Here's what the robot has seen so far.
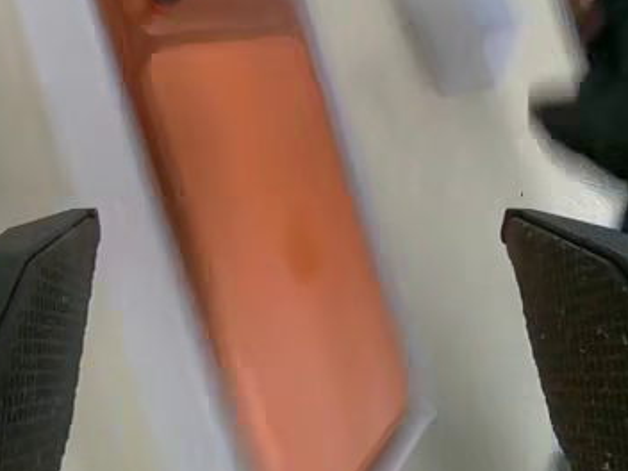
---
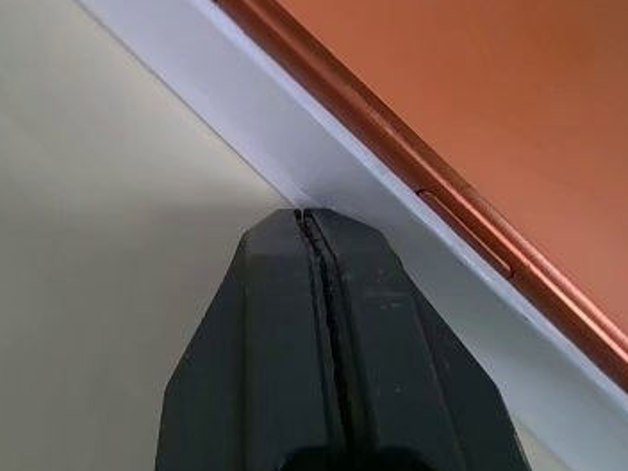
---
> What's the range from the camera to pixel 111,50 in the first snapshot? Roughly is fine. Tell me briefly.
12 centimeters, roughly.
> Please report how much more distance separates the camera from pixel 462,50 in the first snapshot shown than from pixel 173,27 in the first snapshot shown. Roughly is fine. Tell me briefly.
It's 19 centimeters deeper.
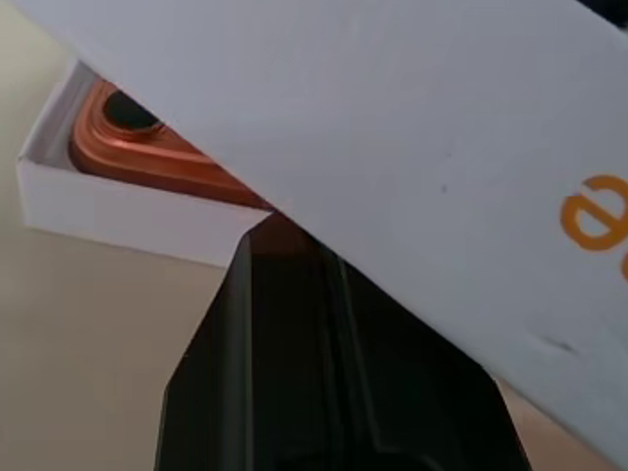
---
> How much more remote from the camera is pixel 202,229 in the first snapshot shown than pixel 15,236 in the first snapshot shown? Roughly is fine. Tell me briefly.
Roughly 5 centimeters farther from the camera.
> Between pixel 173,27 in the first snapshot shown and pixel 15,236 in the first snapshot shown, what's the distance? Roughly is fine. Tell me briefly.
Around 7 centimeters, point to point.
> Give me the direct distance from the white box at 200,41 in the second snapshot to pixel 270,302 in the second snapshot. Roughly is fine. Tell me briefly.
About 4 centimeters, straight-line.
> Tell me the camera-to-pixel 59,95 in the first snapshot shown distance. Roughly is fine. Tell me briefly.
Estimated at 13 centimeters.
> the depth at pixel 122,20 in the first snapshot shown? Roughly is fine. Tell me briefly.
12 centimeters or so.
